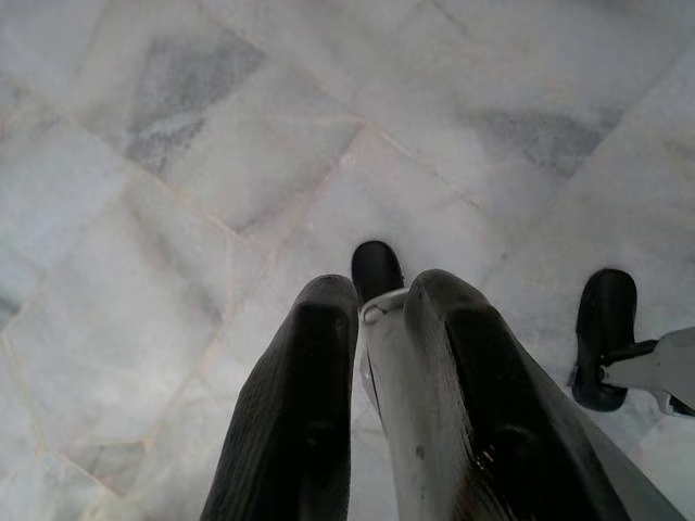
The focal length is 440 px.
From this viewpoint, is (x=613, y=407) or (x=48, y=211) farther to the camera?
(x=48, y=211)

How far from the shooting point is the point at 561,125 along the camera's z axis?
619 millimetres

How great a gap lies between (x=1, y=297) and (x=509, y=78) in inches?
33.75

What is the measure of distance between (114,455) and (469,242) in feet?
2.124

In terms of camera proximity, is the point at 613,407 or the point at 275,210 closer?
the point at 613,407

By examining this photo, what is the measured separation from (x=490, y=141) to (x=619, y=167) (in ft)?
0.603

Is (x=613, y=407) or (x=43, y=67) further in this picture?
(x=43, y=67)

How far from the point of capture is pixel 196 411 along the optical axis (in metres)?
0.681

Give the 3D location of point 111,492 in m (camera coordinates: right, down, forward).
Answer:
(-0.382, 0.375, 0.701)

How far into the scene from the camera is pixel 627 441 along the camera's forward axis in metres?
0.641

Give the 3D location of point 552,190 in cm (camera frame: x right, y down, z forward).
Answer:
(28.8, -9.7, 62.3)

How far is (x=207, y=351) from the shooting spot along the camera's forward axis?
675 mm

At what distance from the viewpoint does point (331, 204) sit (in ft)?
2.127

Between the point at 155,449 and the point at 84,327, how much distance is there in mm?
225

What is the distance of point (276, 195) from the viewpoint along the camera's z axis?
25.79 inches

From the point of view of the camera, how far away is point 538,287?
0.632m

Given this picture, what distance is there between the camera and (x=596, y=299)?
0.601 meters

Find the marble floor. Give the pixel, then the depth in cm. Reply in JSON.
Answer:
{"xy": [163, 216], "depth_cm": 67.5}
